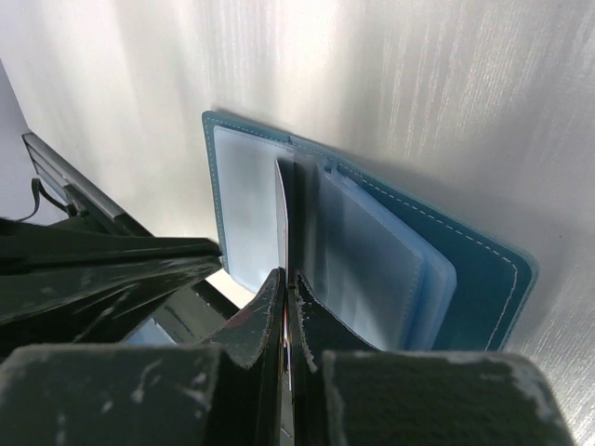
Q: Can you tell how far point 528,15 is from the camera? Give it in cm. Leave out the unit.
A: 8.2
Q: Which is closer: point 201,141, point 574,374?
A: point 574,374
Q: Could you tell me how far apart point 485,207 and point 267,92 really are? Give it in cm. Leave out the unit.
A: 9.6
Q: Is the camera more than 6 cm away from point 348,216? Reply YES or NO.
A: YES.
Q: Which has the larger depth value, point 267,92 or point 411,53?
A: point 267,92
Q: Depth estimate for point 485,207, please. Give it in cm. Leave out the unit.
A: 10.5
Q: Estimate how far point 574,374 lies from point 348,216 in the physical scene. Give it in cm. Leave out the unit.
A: 8.5
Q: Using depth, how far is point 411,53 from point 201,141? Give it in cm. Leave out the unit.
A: 13.4
